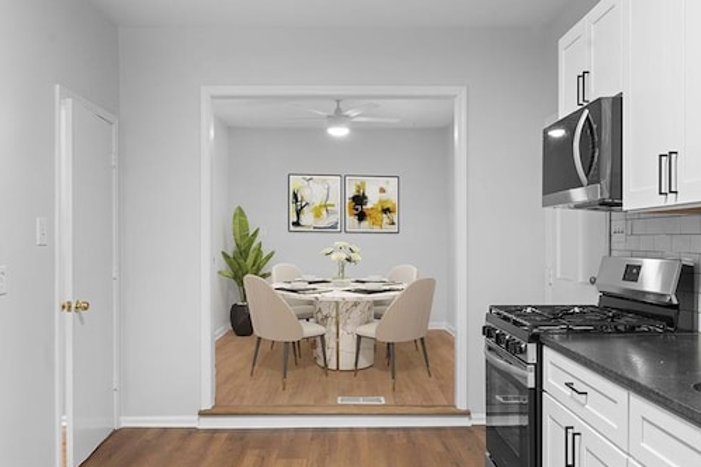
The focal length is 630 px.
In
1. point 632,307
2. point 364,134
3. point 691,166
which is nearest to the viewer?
point 691,166

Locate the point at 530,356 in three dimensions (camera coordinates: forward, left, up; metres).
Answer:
(2.34, -0.67, -0.46)

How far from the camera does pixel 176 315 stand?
13.4 ft

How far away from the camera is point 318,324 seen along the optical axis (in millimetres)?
5642

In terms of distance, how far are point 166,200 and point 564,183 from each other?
254 centimetres

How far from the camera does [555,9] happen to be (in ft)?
12.5

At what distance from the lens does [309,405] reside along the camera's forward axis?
13.7 feet

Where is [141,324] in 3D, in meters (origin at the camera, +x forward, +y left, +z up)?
(4.09, 1.36, -0.59)

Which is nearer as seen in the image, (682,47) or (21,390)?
(682,47)

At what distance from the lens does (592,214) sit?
131 inches

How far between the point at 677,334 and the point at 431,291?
2680mm

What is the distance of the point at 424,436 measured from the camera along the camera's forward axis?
3878 millimetres

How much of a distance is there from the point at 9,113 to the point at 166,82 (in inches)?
56.7

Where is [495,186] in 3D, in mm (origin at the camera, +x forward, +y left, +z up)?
(4128, -942, 305)

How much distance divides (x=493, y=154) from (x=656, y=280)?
1772 mm

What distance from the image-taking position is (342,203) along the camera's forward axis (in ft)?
26.0

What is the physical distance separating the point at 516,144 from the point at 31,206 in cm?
286

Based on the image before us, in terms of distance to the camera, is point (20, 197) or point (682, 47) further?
point (20, 197)

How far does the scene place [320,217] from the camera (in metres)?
7.92

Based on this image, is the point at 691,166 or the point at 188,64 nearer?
the point at 691,166

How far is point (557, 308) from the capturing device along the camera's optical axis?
9.74ft

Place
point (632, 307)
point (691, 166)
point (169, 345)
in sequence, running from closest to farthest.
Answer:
point (691, 166), point (632, 307), point (169, 345)

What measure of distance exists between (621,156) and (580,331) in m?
0.65
